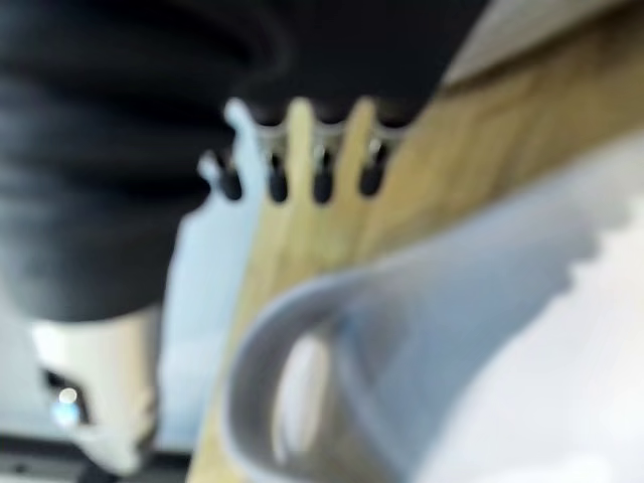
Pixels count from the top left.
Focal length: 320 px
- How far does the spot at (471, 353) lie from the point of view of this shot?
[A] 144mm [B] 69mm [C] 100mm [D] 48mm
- A
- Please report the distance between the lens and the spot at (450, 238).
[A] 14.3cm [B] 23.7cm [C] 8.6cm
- A
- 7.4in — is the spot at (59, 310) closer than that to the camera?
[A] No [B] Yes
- B
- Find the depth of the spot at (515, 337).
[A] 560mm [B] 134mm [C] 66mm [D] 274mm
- B
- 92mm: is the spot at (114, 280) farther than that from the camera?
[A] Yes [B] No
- B
